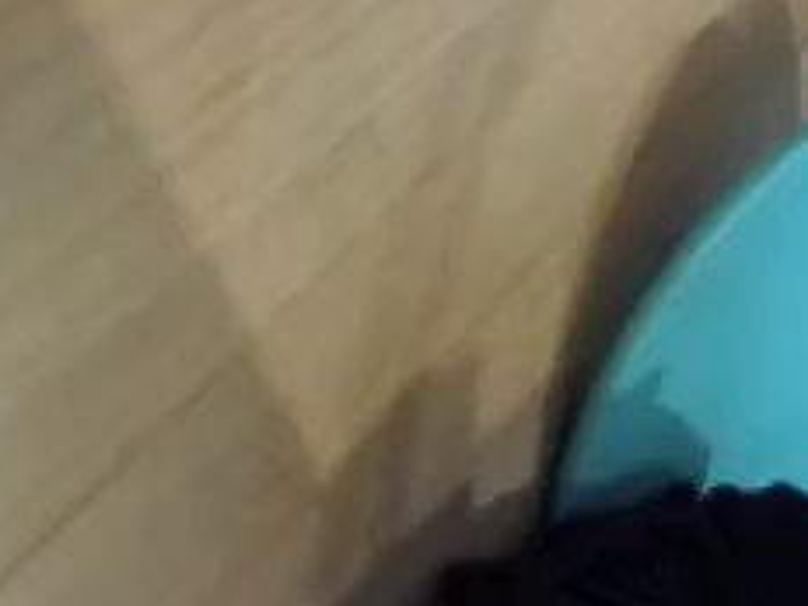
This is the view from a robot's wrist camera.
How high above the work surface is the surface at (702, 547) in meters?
Its height is 0.030 m.
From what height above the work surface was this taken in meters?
The camera is at 0.058 m.
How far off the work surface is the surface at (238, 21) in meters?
Its height is 0.000 m.
